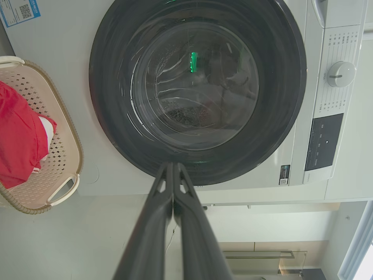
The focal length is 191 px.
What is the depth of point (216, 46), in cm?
43.1
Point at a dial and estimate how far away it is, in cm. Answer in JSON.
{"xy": [340, 74], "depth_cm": 36.0}
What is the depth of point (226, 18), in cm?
37.9
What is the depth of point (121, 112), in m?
0.445
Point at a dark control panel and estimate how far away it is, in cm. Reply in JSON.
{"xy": [323, 141], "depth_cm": 44.0}
